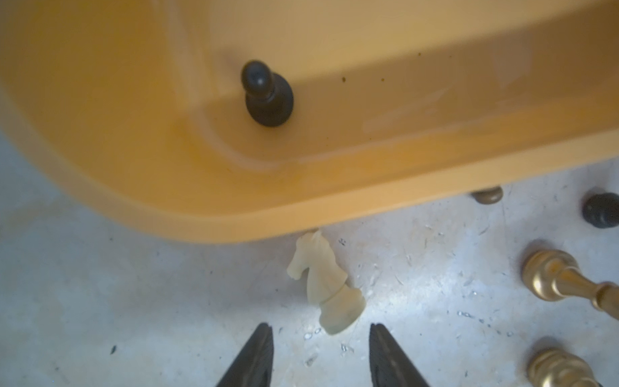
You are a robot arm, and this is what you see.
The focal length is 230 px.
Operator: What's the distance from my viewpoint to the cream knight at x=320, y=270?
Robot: Relative to the camera, the cream knight at x=320, y=270 sits at a depth of 11 centimetres.
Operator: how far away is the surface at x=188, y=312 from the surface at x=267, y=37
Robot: The surface at x=267, y=37 and the surface at x=188, y=312 sit about 13 centimetres from each other.
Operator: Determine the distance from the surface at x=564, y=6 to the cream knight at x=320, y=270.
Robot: From the surface at x=564, y=6 to the cream knight at x=320, y=270 it is 16 centimetres.
